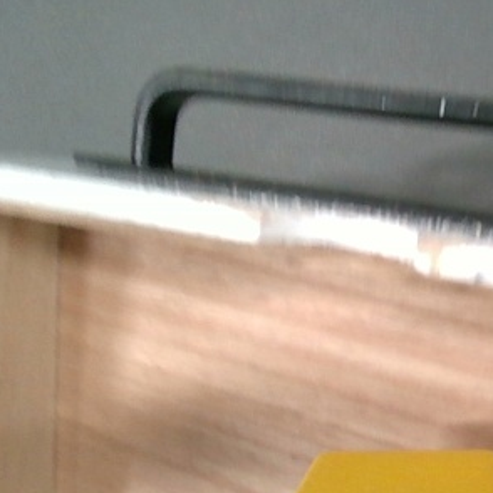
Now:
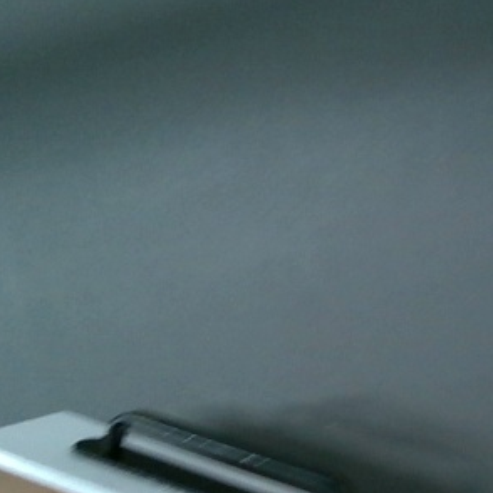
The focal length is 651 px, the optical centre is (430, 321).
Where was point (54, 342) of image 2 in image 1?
[53, 124]
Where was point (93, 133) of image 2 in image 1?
out of view
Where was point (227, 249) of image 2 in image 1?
out of view
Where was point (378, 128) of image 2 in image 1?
out of view
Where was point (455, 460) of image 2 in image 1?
out of view
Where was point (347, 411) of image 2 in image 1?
out of view
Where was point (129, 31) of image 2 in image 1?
out of view
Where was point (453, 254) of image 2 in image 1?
out of view
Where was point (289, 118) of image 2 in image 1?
out of view
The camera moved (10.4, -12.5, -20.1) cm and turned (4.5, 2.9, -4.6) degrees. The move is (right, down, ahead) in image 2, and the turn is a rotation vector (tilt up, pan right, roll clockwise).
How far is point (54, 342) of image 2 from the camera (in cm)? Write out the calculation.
Same point in image 1: (53, 124)
Lens distortion: small
With the camera's turn undone = (53, 124) rotated by (-4.5, -2.9, 4.6) degrees = (32, 143)
Shift in y = 143 - 342 = -199 px
Pixels from centre = 143 - 321 = -178 px
Depth = (focal length * move down - pixels from centre * move ahead) / shift = (651 * (-12.5) - (-178) * (-20.1)) / (-199) = (-8137.5 - 3577.8) / (-199) = -11715.3 / (-199) = 58.9 cm
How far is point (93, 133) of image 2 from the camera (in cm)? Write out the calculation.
Same point in image 1: out of view, so can't triangulate
Estimated depth ≈ 54.2 cm
